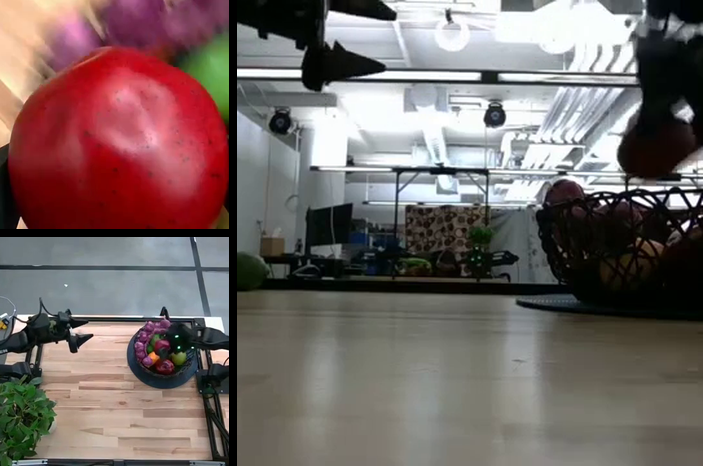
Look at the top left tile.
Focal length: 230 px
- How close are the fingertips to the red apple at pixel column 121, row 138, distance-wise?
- 4.7 cm.
